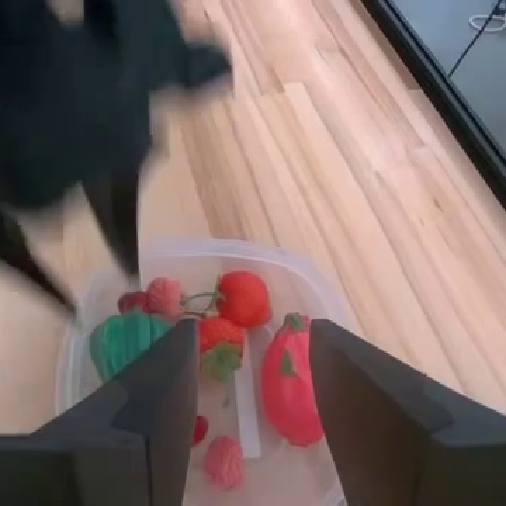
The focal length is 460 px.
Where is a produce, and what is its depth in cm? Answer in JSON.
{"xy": [128, 332], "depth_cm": 26.6}
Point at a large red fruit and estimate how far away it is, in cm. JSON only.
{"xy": [243, 300], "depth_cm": 29.5}
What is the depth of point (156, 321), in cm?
27.8
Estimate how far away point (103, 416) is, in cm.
6.1
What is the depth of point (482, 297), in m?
0.368
